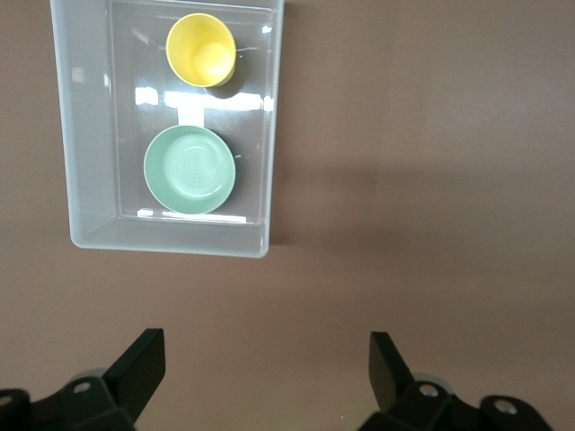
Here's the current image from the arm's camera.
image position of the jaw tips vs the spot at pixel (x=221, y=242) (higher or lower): lower
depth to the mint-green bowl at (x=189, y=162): 50 centimeters
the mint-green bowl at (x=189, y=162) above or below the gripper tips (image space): above
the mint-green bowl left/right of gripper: left
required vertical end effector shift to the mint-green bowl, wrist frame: up: 11 centimeters
